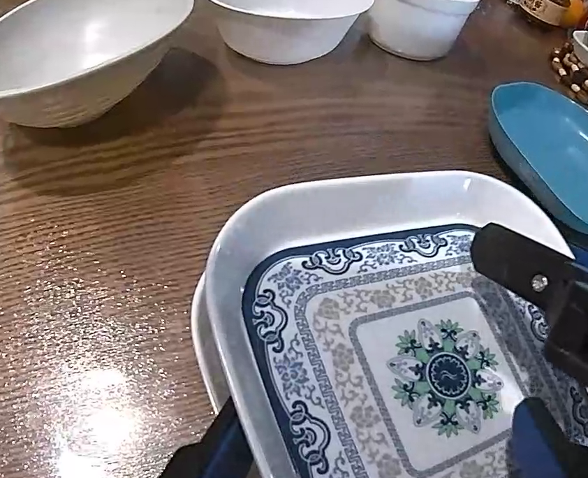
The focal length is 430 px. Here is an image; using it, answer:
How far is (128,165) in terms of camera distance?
8.04 inches

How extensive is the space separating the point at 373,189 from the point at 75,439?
0.460ft

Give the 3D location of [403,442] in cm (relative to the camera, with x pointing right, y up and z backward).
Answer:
(3.2, -6.2, -11.8)

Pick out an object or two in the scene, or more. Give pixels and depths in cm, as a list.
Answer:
- white square plate [278,227]: 14.5 cm
- blue-and-white patterned square plate [437,374]: 13.1 cm
- blue plate [575,158]: 25.3 cm

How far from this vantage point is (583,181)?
24.0 centimetres

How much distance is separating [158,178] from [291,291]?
0.332 feet

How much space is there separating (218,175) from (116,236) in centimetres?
5.7

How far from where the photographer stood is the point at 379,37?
291 mm

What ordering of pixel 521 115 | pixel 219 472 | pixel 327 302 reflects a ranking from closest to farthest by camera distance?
pixel 219 472 < pixel 327 302 < pixel 521 115

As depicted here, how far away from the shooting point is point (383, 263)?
15.0 centimetres

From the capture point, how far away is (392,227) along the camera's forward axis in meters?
0.16

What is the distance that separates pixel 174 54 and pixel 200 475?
266 mm

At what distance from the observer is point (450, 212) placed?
0.16 m

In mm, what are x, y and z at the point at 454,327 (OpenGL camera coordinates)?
(57, -31, -141)

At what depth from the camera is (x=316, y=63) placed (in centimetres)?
27.5

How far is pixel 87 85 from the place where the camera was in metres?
0.17

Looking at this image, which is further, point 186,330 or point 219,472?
point 186,330

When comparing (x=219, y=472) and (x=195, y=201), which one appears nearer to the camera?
(x=219, y=472)
